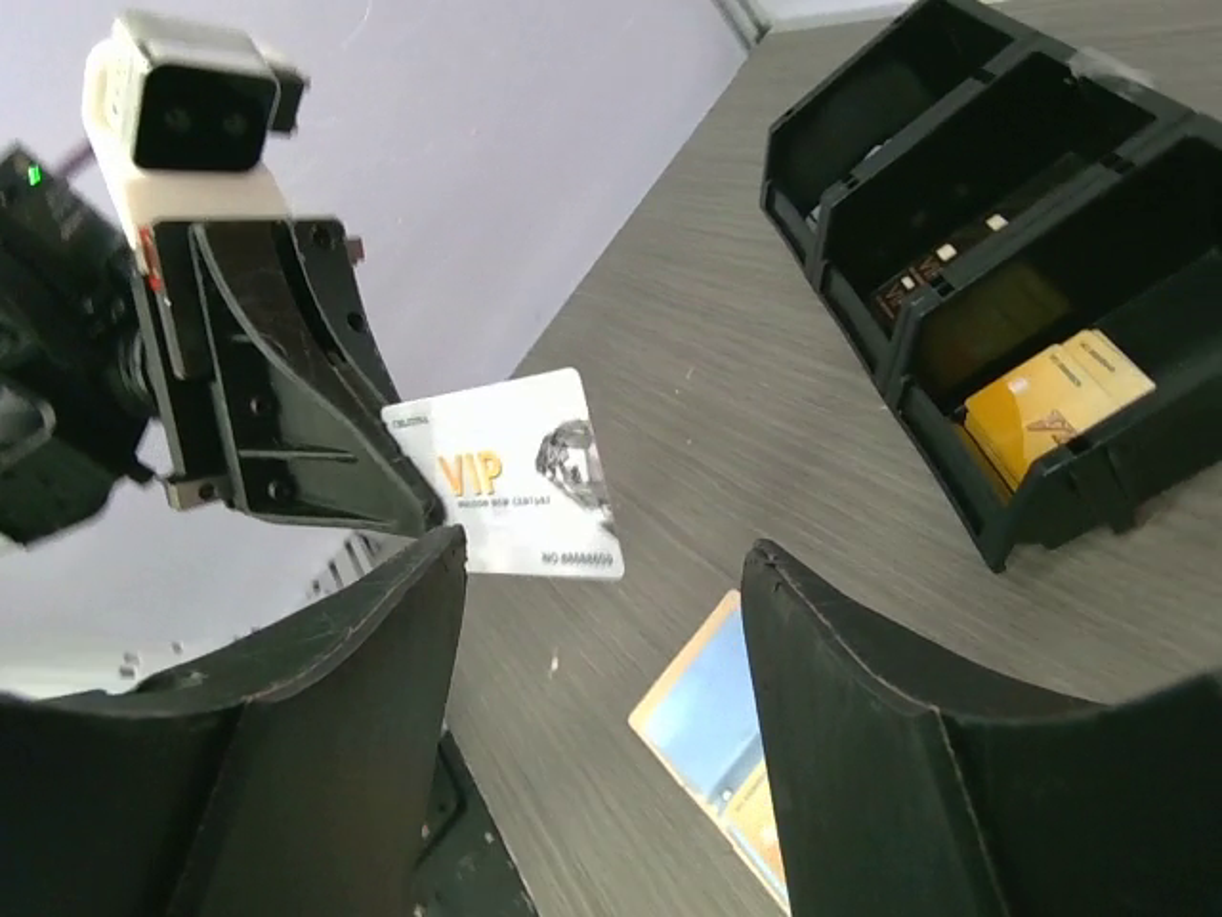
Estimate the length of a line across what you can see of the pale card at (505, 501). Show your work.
Real size ≈ 5.1 cm
Opposite edges: (480, 389), (522, 574)
Size in the image = √((522 - 480)² + (574 - 389)²) = 190 px
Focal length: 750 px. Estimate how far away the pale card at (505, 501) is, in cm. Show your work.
Depth = focal length × real size / size in the image = 750 × 5.1 / 190 = 20.1 cm
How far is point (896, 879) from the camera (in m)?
0.073
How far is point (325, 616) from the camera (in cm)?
9.7
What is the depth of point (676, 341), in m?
0.624
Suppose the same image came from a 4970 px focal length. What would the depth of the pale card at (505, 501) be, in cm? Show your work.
Depth = focal length × real size / size in the image = 4970 × 5.1 / 190 = 133.4 cm
